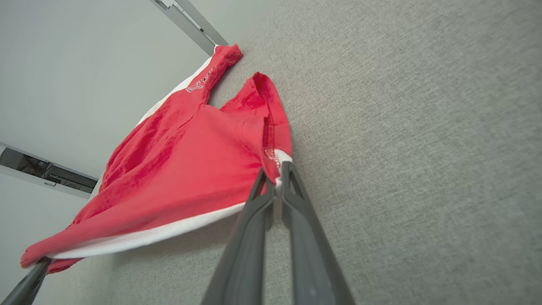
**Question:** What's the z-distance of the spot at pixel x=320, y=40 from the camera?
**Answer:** Its depth is about 198 mm.

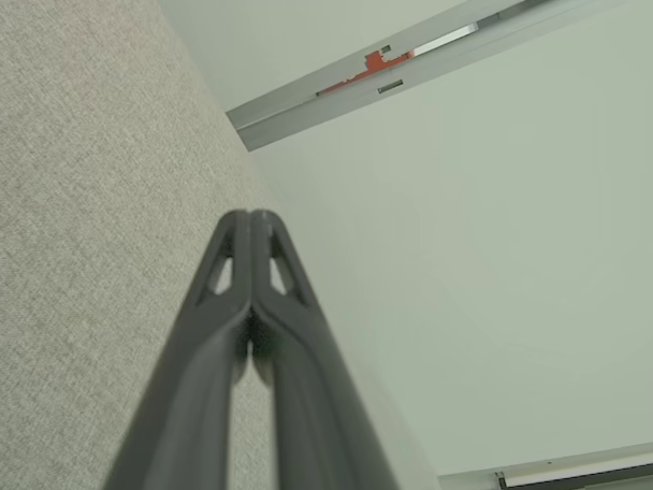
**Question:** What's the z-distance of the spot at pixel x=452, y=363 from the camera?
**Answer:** Its depth is about 1092 mm.

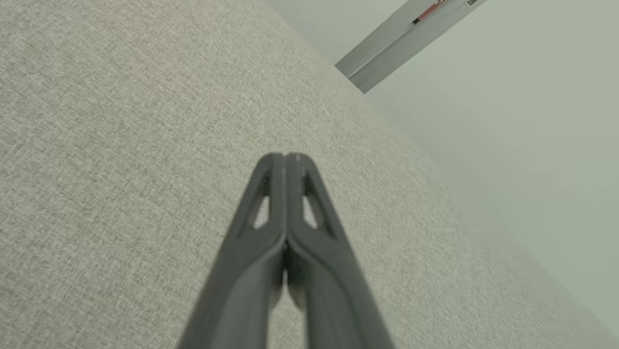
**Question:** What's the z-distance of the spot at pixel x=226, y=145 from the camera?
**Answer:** Its depth is about 259 mm.

